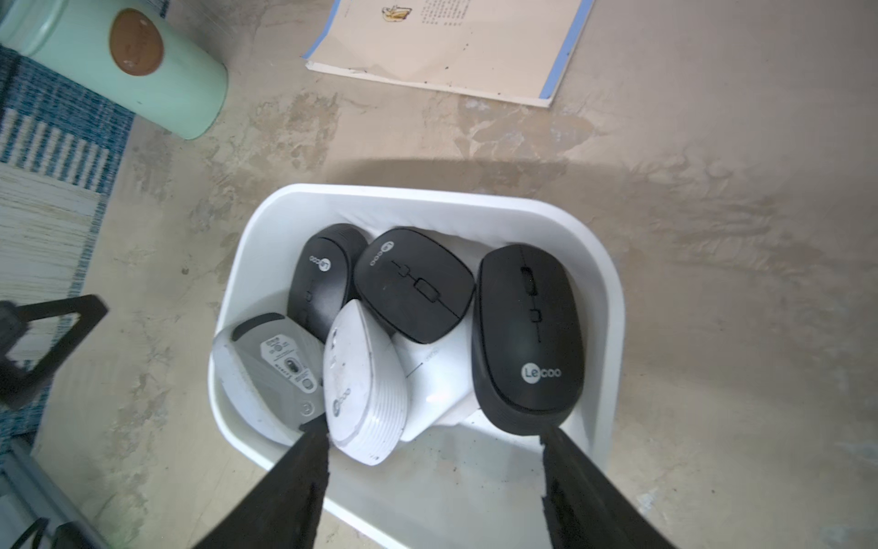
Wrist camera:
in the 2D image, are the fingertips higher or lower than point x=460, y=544 higher
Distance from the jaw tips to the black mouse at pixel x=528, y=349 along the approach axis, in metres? 0.065
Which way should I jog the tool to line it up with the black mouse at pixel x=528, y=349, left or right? right
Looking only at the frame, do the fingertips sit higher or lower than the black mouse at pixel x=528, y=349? lower
